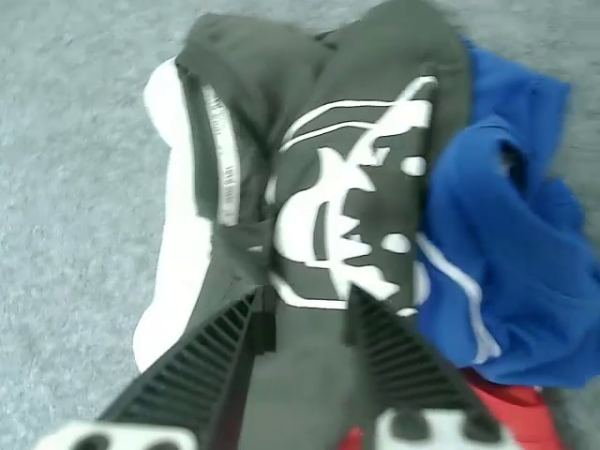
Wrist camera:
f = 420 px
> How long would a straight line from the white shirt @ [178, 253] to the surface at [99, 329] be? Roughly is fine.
10 centimeters.
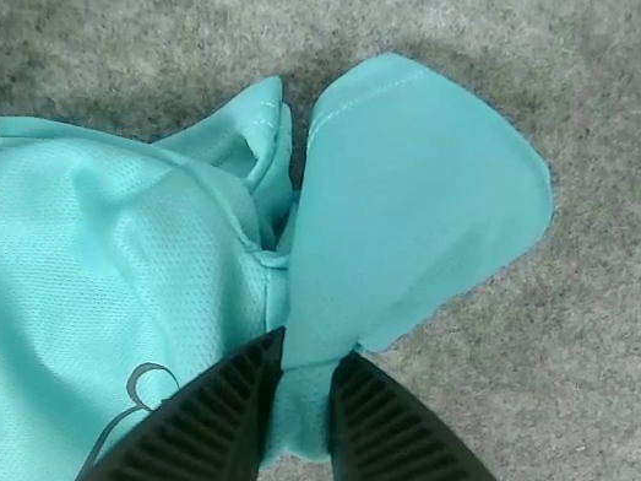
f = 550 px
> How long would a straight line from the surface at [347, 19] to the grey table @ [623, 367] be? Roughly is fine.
17 centimeters.
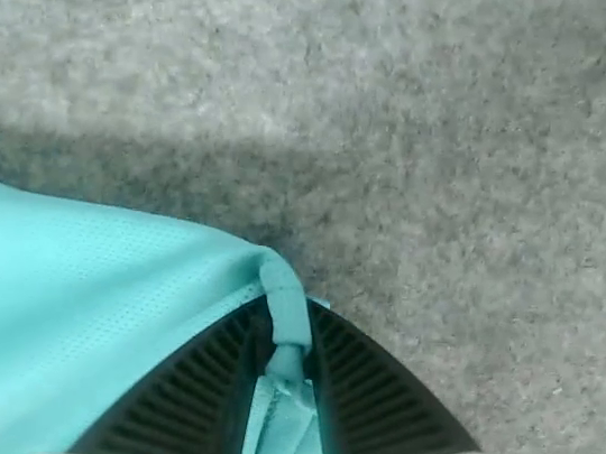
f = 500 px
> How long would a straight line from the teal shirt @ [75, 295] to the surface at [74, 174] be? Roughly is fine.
4 centimeters.
